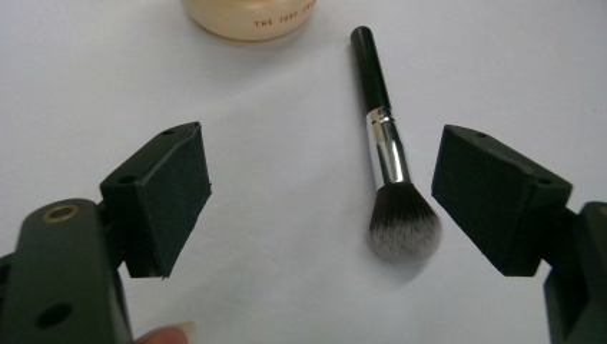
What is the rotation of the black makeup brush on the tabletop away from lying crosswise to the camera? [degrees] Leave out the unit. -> 87
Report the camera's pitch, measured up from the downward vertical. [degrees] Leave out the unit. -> 28
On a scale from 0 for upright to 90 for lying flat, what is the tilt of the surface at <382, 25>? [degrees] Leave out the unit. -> 90
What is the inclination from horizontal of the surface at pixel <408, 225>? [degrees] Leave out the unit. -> 12
